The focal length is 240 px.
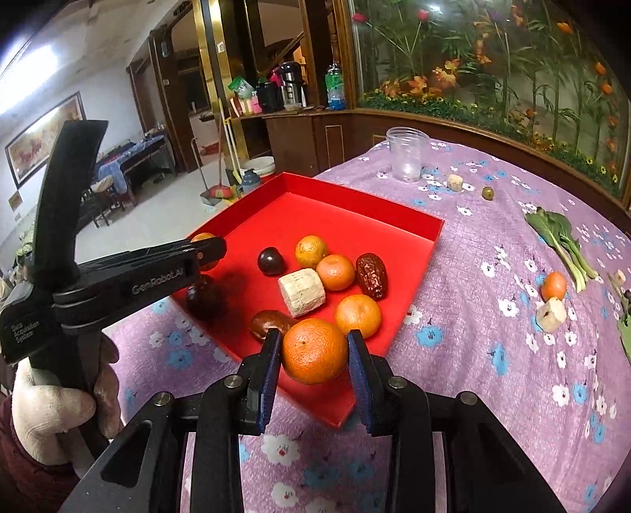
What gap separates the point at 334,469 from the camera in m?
0.12

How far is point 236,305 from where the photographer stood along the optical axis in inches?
8.61

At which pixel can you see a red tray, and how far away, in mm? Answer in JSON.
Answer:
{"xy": [414, 225], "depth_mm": 266}

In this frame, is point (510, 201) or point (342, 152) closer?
point (510, 201)

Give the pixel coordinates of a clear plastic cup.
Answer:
[406,158]

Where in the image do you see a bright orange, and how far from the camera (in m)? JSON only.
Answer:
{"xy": [314, 351], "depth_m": 0.105}

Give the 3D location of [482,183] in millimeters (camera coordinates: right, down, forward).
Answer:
(338, -175, 368)

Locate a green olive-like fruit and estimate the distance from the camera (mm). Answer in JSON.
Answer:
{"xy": [488, 192], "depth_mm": 322}

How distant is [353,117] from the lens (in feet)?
4.06

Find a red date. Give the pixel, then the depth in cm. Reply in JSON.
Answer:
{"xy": [372, 275], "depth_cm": 20.7}

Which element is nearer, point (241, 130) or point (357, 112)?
point (357, 112)

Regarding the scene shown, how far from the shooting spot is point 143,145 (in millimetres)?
2512

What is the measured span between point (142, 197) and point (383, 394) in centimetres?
379.0

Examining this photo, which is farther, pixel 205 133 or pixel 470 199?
pixel 205 133

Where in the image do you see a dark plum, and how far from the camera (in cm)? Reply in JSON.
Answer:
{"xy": [271, 261], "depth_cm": 23.1}

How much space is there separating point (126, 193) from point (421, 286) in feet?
12.13

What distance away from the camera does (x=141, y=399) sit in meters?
0.15

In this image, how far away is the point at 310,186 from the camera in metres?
0.33

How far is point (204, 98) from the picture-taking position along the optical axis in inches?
133.28

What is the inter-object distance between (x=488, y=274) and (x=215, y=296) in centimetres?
28.3

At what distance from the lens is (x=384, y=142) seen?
1.835ft

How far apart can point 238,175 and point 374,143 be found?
4.162 feet

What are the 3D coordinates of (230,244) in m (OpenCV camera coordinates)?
(-0.098, -0.034, 0.281)
